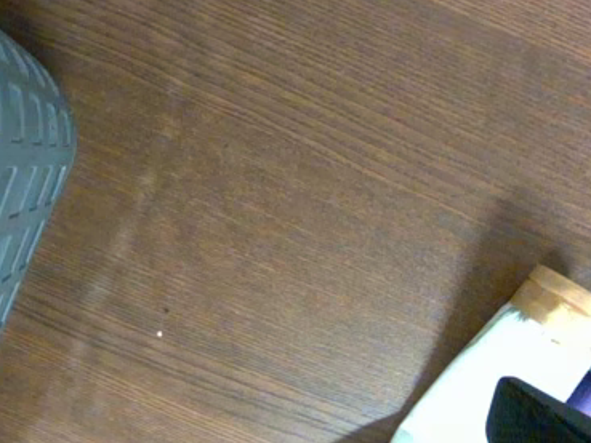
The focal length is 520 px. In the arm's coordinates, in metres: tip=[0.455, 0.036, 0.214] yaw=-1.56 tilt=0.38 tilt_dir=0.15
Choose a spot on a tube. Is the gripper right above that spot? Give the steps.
Tube: at (538, 344)
Going straight down, the gripper lands at: (254, 253)
Offset right in the picture ≈ 0.149 m
Offset up in the picture ≈ -0.041 m
Picture right, in the arm's axes = (cos(yaw), sin(yaw)) = (cos(-1.56), sin(-1.56)) = (0.011, -1.000)
Picture up, in the arm's axes = (-sin(yaw), cos(yaw)) = (1.000, 0.011)
Move = offset right × picture right + offset up × picture up = 0.149 × (0.011, -1.000) + (-0.041) × (1.000, 0.011) = (-0.039, -0.149) m
Target = tip + move = (0.455, 0.036) + (-0.039, -0.149) = (0.416, -0.113) m
Distance to move = √((-0.039)² + (-0.149)²) = 0.154 m
Lined up (within 0.02 m)? 0.154 ≥ 0.02, so no
